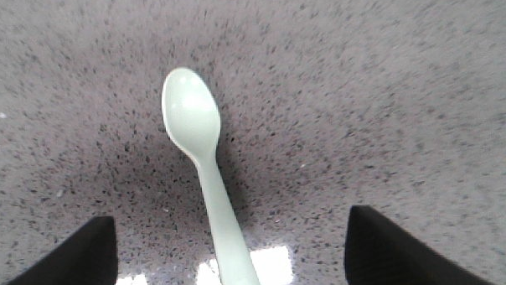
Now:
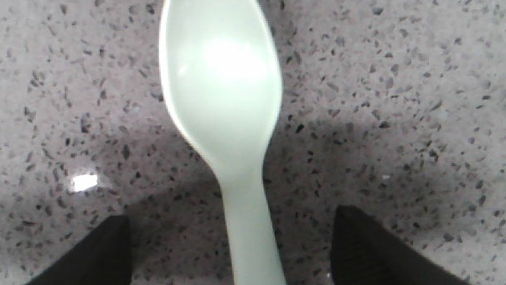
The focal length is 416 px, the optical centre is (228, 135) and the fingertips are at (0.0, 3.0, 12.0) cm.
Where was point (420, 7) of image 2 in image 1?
[279, 80]
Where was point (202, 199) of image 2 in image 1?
[187, 180]
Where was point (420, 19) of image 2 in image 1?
[280, 85]
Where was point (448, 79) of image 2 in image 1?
[299, 110]
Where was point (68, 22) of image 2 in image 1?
[117, 100]
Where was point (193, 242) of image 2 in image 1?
[185, 203]
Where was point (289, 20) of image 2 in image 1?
[220, 90]
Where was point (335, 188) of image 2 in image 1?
[254, 167]
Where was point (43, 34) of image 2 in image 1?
[106, 107]
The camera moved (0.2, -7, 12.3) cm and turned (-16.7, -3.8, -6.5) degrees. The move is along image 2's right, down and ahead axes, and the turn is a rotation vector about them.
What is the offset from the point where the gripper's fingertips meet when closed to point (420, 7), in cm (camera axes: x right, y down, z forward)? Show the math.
In image 1: (279, 80)
Lens distortion: small
Without the rotation = (279, 80) rotated by (16.7, 3.8, 6.5) degrees = (327, -45)
Shift in x = 327 - 420 = -93 px
Pixels from centre = 327 - 228 = 99 px
Depth = (focal length × move right - pixels from centre × move ahead) / shift = (416 × 0.2 - 99 × 12.3) / (-93) = (83.2 - 1217.7) / (-93) = -1134.5 / (-93) = 12.2 cm
Right of the camera = (x - centre x) × depth / focal length = (420 - 228) × 12.2 / 416 = 5.6 cm
Down from the camera = (y - centre y) × depth / focal length = (7 - 135) × 12.2 / 416 = -3.8 cm
From the fingertips = (right, down, depth) - fingertips = (5.6, -3.8, 12.2) - (0.0, 3.0, 12.0) = (5.6, -6.8, 0.2) cm
If I closed now, would that point be between the fingertips? no
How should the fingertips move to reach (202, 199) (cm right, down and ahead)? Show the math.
In image 1: (187, 180)
Lens distortion: small
Without the rotation = (187, 180) rotated by (16.7, 3.8, 6.5) degrees = (217, 55)
Shift in y = 55 - 199 = -144 px
Pixels from centre = 55 - 135 = -80 px
Depth = (focal length × move down - pixels from centre × move ahead) / shift = (416 × (-7) - (-80) × 12.3) / (-144) = (-2912 - (-984)) / (-144) = -1928 / (-144) = 13.4 cm
Right of the camera = (x - centre x) × depth / focal length = (202 - 228) × 13.4 / 416 = -0.8 cm
Down from the camera = (y - centre y) × depth / focal length = (199 - 135) × 13.4 / 416 = 2.1 cm
From the fingertips = (right, down, depth) - fingertips = (-0.8, 2.1, 13.4) - (0.0, 3.0, 12.0) = (-0.8, -0.9, 1.4) cm
If I closed now, would that point be between the fingertips? no
